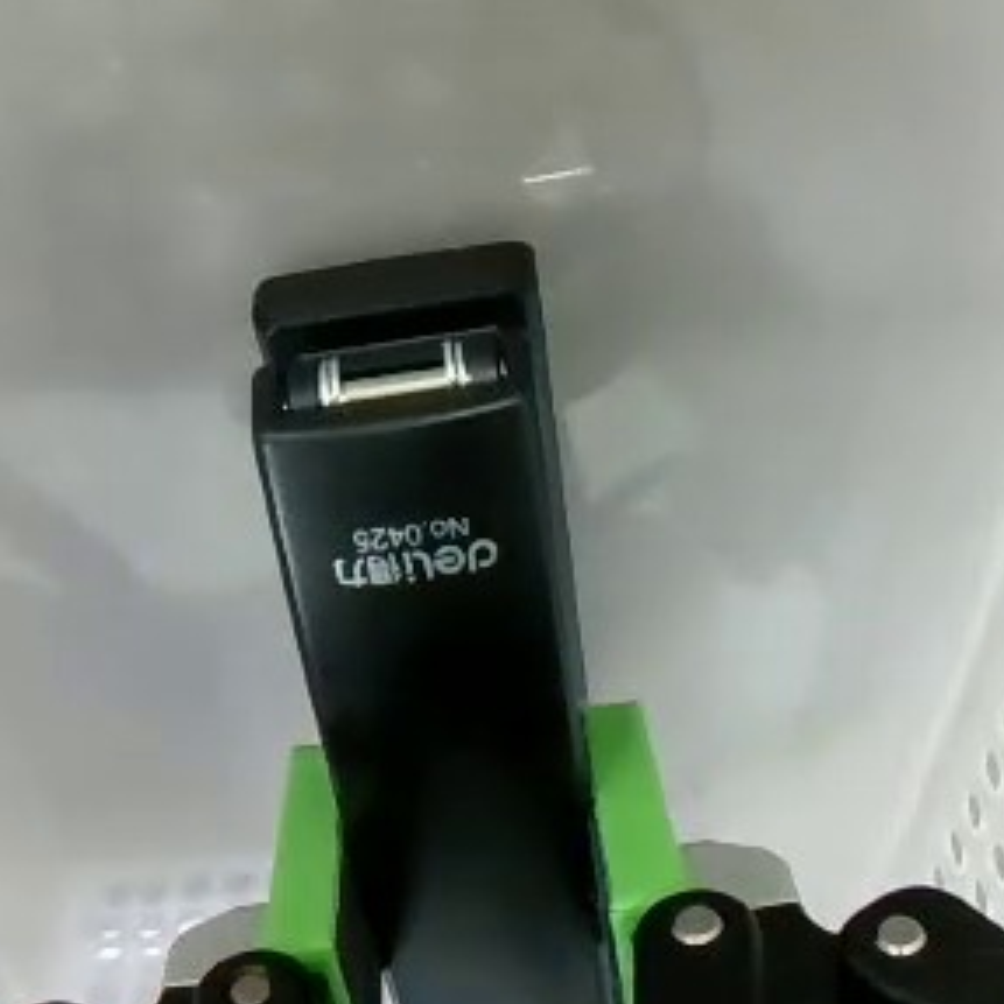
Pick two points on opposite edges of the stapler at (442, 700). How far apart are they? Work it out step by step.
True size ≈ 2.7 cm
Edge pixels: (317, 717), (581, 683)
Size in the image = sqrt((581 - 317)^2 + (717 - 683)^2) = 266 px
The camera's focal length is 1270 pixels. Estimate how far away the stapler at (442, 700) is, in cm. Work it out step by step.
Distance = focal length * true size / size in the image = 1270 * 2.7 / 266 = 12.9 cm
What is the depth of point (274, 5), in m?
0.127
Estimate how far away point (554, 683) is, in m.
0.126
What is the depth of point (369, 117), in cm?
13.5
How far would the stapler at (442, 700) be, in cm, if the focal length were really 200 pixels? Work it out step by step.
Distance = focal length * true size / size in the image = 200 * 2.7 / 266 = 2.0 cm
